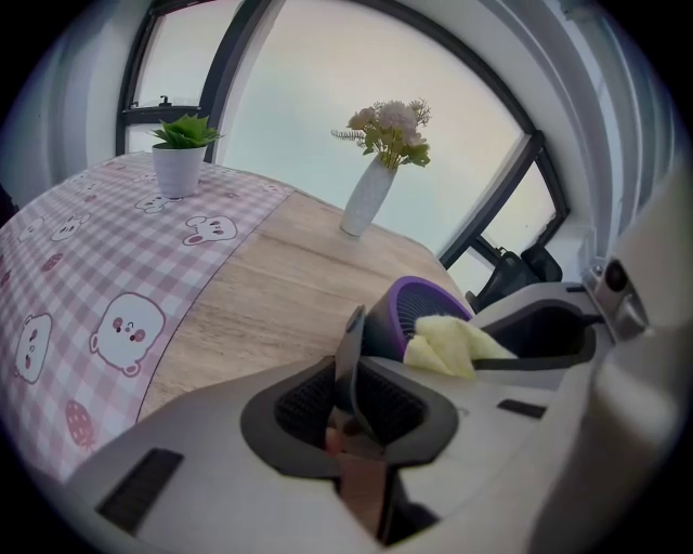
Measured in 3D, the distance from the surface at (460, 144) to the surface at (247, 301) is 46.1 inches.
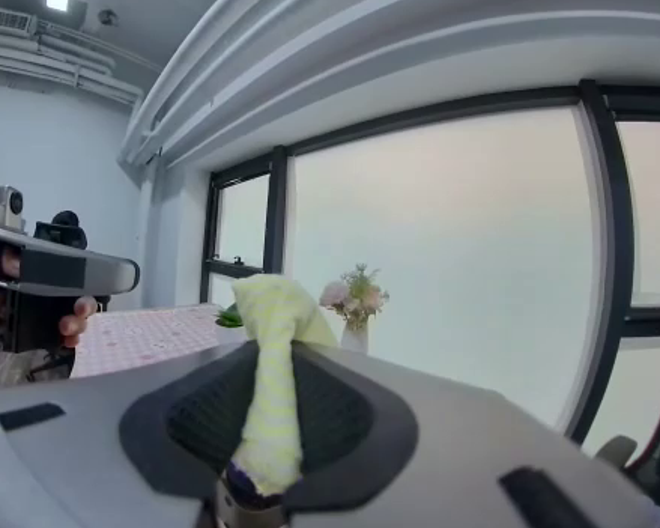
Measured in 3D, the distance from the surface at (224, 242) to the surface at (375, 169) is 56.9 inches.
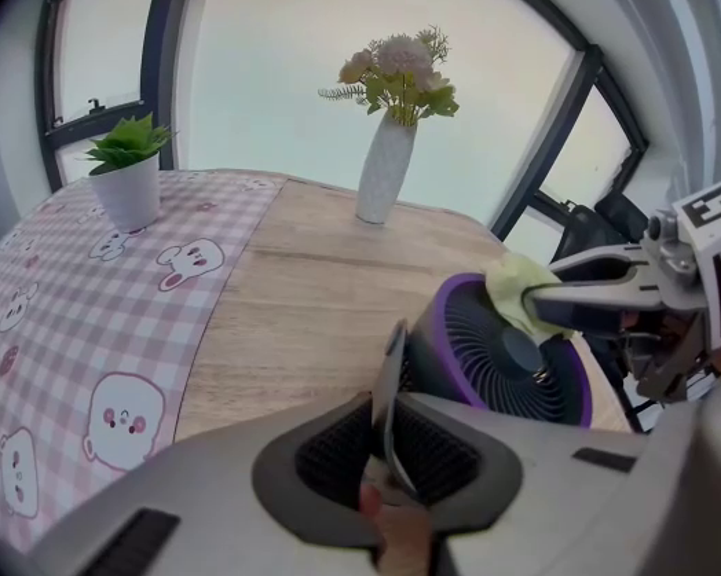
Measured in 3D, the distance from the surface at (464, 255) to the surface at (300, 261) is 12.5 inches.
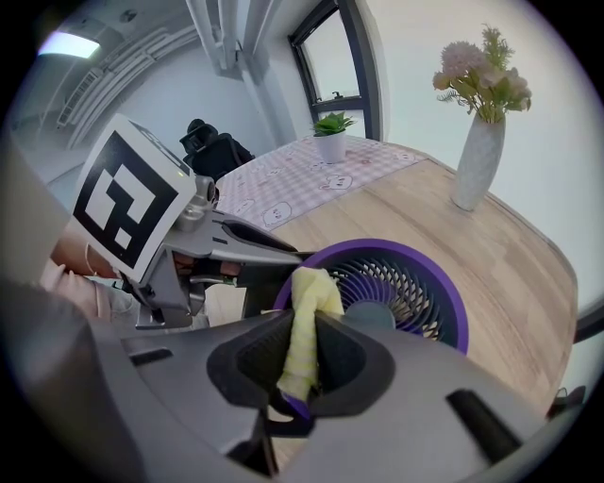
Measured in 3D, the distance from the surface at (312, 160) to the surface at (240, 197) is 12.2 inches.
